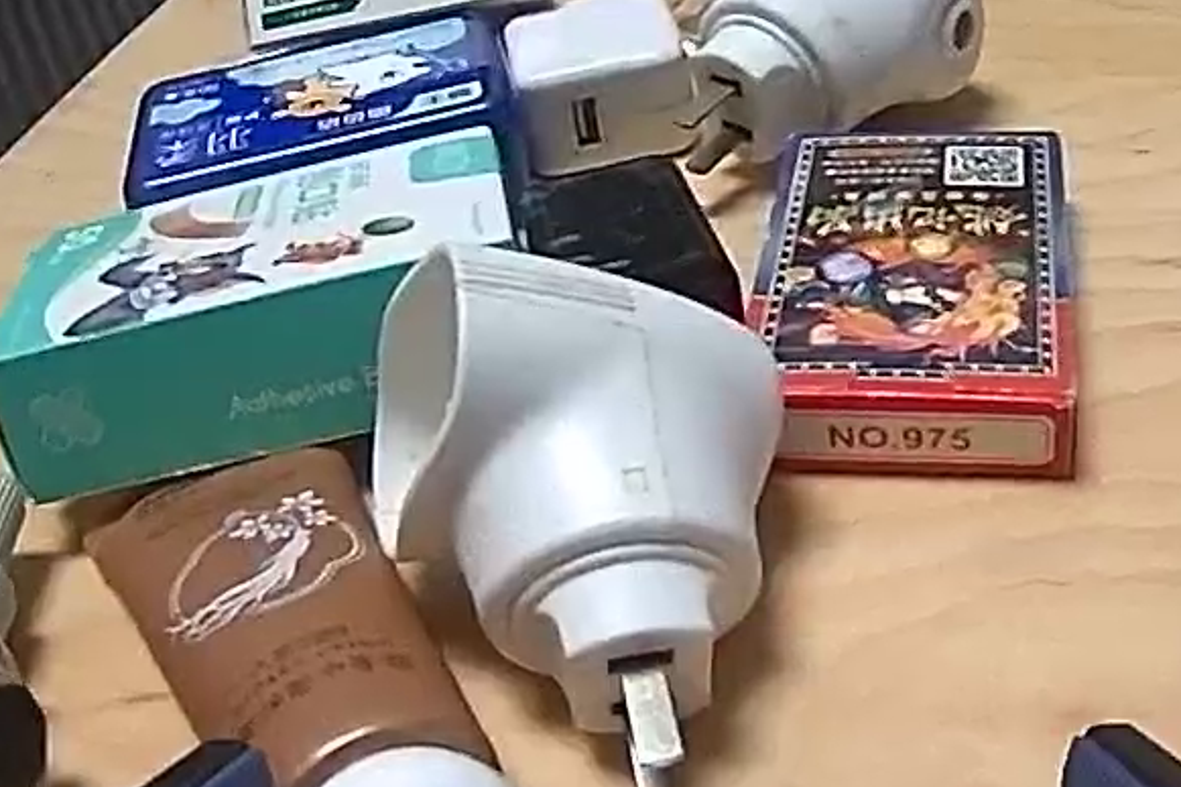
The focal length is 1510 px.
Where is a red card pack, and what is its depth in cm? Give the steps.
Pixel: (911, 312)
Edges: (753, 304), (1072, 304)
Size in pixels = 1072 − 753 = 319 px
Actual size ≈ 5.7 cm
Distance = focal length × actual size / size in pixels = 1510 × 5.7 / 319 = 27.0 cm
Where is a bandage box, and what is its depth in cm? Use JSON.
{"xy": [200, 330], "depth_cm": 25.1}
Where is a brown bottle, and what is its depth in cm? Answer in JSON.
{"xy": [255, 578], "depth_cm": 22.2}
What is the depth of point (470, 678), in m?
0.231
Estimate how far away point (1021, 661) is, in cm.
22.1
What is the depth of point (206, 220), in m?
0.288
